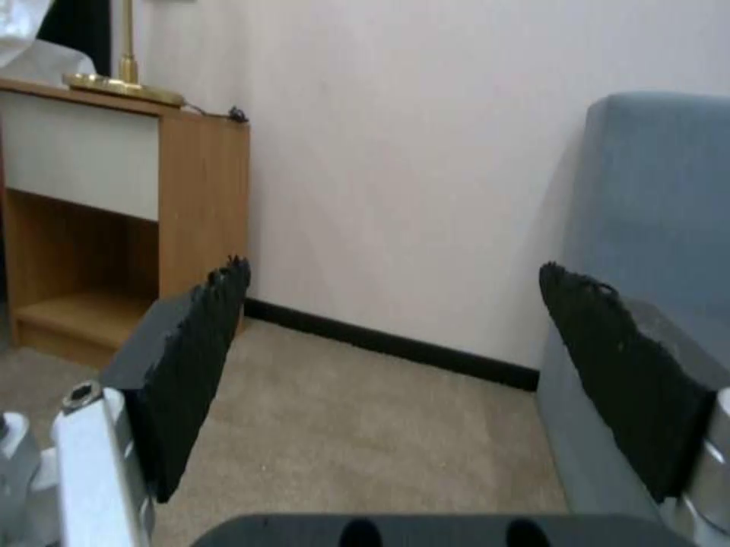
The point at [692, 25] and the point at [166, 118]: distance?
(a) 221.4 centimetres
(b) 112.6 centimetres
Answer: (b)
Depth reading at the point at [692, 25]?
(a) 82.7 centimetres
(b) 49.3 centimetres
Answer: (a)
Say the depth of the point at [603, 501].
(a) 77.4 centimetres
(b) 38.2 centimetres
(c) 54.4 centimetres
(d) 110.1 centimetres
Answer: (c)
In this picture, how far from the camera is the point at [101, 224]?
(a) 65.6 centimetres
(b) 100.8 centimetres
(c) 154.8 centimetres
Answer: (b)
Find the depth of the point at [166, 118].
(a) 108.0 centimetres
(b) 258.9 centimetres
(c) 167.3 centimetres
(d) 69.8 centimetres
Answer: (d)
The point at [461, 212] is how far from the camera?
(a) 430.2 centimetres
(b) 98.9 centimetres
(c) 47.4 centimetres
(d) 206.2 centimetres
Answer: (b)
